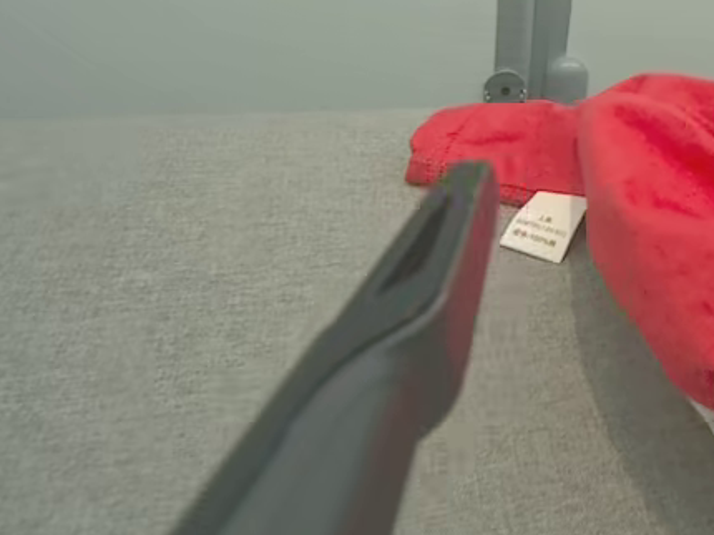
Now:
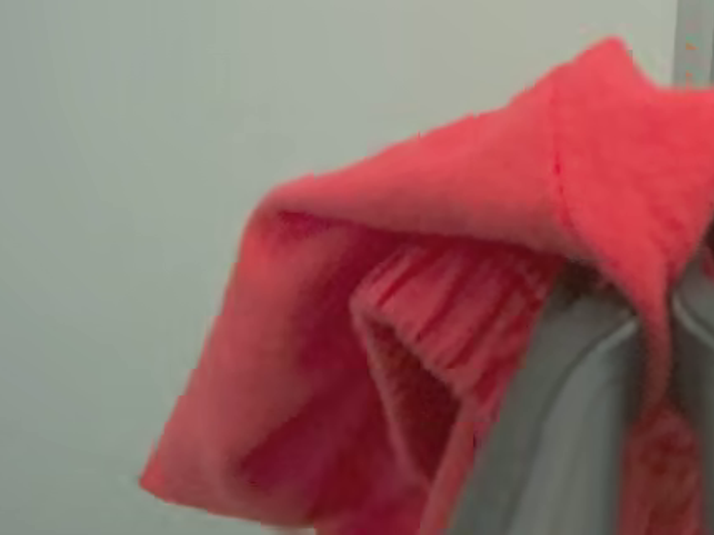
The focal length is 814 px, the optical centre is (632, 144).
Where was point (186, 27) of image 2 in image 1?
out of view
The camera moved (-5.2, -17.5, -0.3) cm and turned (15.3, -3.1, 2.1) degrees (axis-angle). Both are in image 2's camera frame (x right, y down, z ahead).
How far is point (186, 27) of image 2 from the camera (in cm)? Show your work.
In image 1: out of view, so can't triangulate
Depth by eye ≈ 54.1 cm
